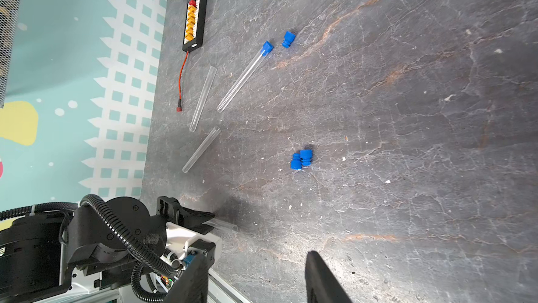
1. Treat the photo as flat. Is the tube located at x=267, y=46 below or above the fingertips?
above
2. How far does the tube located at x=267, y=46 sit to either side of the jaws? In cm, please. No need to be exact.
right by 2 centimetres
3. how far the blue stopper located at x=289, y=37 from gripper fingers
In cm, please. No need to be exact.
33 centimetres
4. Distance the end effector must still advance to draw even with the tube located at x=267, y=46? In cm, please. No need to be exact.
33 centimetres
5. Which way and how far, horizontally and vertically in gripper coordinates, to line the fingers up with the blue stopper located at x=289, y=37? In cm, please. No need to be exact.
right by 5 centimetres, up by 10 centimetres
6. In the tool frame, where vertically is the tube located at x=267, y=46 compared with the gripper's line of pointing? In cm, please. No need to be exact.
up by 8 centimetres
